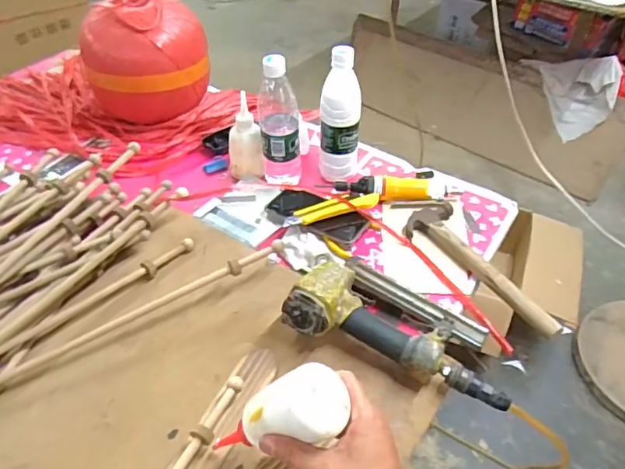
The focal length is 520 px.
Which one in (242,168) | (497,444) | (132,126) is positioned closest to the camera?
(242,168)

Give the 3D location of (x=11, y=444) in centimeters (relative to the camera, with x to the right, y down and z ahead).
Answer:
(-32.5, 22.7, 56.5)

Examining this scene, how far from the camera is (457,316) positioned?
692 mm

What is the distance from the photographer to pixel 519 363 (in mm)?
1335

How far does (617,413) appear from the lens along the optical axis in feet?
3.91

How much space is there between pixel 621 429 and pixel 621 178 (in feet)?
3.17

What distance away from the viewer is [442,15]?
6.991 feet

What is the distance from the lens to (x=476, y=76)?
6.066 ft

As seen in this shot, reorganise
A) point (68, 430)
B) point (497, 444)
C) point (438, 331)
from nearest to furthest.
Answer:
point (68, 430), point (438, 331), point (497, 444)

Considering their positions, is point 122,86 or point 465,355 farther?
point 465,355

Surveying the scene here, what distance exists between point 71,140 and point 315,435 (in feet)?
2.48

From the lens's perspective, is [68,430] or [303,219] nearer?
[68,430]

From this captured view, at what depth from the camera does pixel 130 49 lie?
85.2 cm

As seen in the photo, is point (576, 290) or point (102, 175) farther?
point (576, 290)

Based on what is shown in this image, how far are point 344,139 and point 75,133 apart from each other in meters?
0.50

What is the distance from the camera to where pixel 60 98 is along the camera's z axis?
1.01 meters

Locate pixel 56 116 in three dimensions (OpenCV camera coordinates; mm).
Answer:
(-477, -221, 975)

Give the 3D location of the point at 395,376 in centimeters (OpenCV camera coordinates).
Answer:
(9.8, 16.8, 62.2)

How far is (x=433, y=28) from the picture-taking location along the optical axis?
2.18 m

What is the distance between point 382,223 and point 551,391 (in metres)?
0.77

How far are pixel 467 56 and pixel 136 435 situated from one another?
67.12 inches

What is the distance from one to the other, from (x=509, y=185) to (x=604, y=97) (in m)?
0.38

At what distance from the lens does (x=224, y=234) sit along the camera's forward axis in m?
0.79
